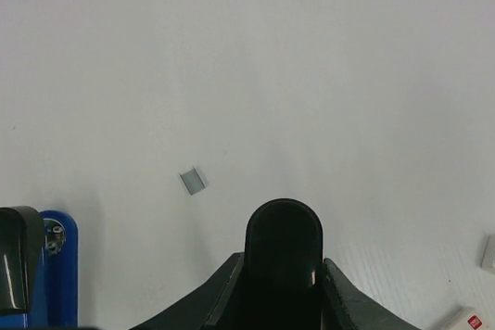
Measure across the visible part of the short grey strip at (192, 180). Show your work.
Real span ≈ 1.9 cm
Edge pixels: (187, 171), (199, 191)
Span in pixels = √((199 - 187)² + (191 - 171)²) = 23 px
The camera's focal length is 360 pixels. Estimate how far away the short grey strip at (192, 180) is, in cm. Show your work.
Depth = focal length × real span / span in pixels = 360 × 1.9 / 23 = 29.7 cm
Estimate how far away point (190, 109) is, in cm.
29.6
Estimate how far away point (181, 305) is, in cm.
9.3
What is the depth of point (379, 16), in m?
0.330
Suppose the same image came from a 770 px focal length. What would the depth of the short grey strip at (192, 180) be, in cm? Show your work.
Depth = focal length × real span / span in pixels = 770 × 1.9 / 23 = 63.6 cm
